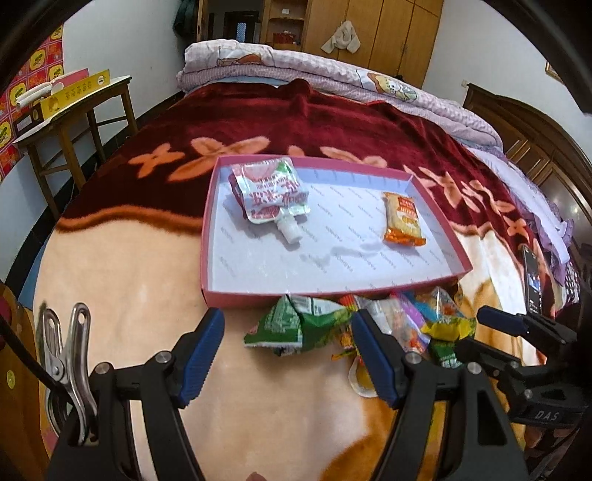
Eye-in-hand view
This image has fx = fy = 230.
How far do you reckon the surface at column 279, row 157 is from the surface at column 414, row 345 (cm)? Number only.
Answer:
24.0
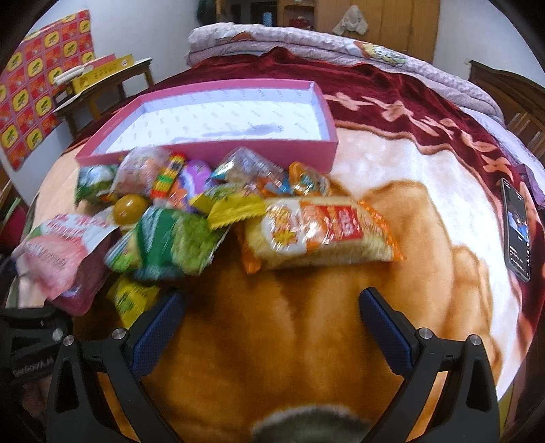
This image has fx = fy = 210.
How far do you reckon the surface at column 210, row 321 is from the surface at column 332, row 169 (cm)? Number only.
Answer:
15.1
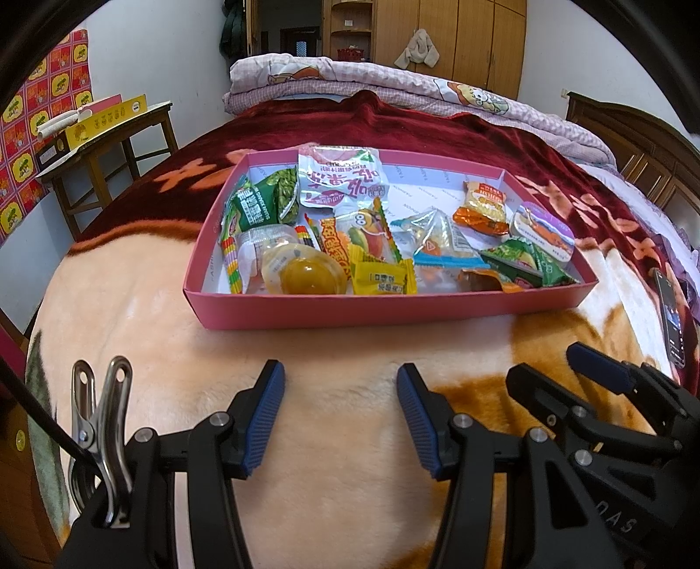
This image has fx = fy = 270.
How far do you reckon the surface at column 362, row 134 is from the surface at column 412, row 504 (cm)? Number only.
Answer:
45.1
